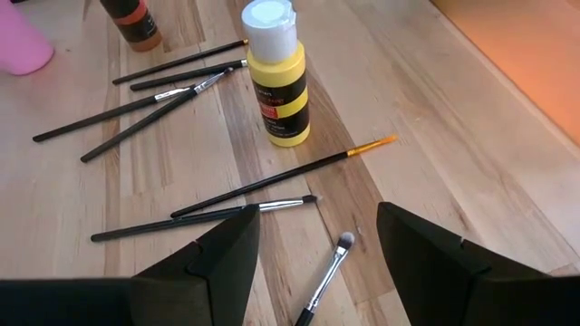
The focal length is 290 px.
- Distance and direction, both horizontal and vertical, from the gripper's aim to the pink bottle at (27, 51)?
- Left by 27.4 centimeters, then up by 5.8 centimeters.
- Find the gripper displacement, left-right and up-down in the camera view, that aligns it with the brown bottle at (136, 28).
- Left by 16.4 centimeters, then up by 7.8 centimeters.
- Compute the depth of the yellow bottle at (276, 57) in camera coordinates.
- About 15.5 centimeters.
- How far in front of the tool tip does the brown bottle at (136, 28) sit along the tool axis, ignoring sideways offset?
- About 21.0 centimeters.
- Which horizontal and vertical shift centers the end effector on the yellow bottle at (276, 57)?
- Left by 2.1 centimeters, then up by 5.3 centimeters.
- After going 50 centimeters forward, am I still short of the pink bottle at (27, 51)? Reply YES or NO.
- NO.
